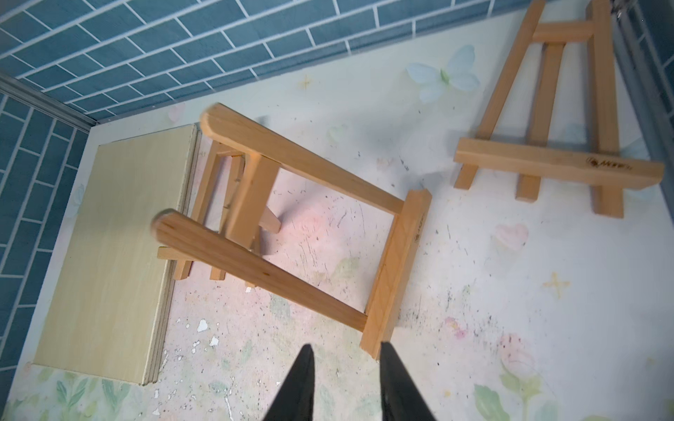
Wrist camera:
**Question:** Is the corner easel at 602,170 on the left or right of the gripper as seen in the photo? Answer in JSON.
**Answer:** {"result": "right"}

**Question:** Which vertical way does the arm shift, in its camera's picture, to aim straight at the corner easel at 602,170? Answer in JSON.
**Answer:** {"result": "up"}

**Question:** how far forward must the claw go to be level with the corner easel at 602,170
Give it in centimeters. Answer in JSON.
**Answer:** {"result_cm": 18.5}

